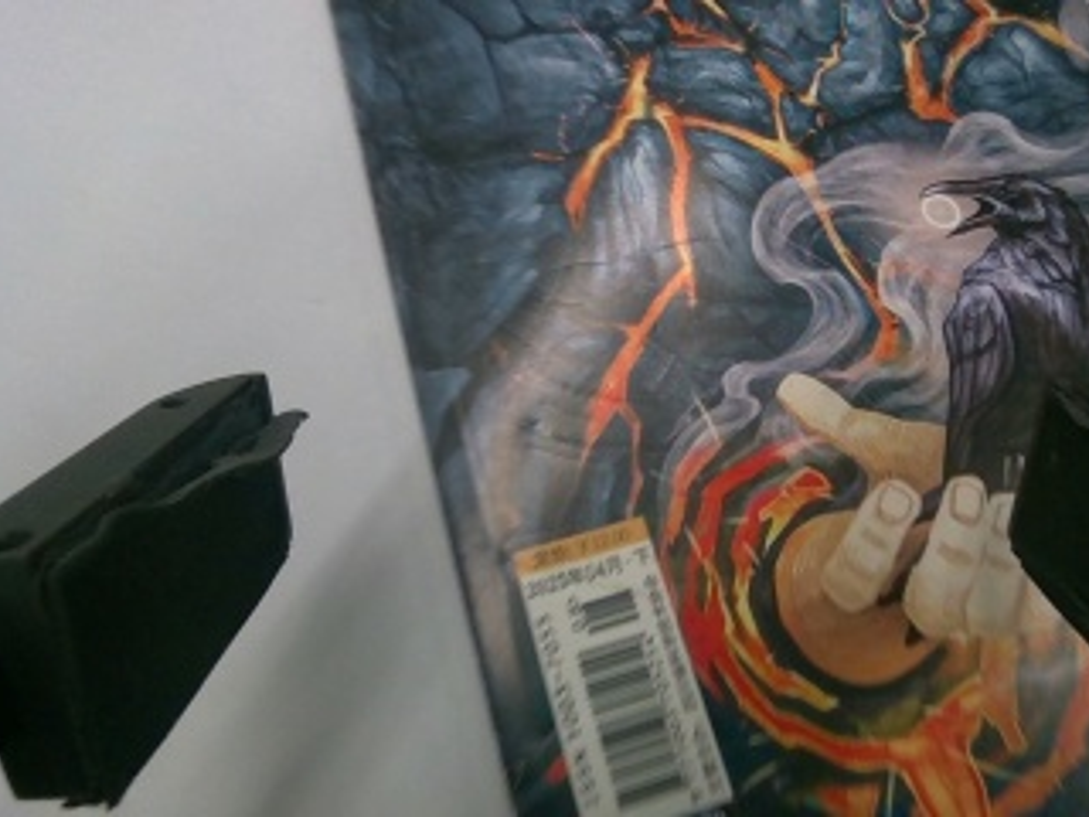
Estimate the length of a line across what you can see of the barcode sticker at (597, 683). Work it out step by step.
Physical span ~ 2.0 cm
Opposite edges: (548, 698), (689, 657)
Span in the image = sqrt((689 - 548)**2 + (698 - 657)**2) = 147 px
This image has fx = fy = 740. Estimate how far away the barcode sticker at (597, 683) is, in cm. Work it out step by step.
Depth = focal length * physical span / span in the image = 740 * 2.0 / 147 = 10.1 cm
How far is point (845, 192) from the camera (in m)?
0.13
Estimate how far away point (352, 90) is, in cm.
13.8
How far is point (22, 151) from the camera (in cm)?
13.9
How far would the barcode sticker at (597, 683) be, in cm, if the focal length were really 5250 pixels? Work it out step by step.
Depth = focal length * physical span / span in the image = 5250 * 2.0 / 147 = 71.4 cm
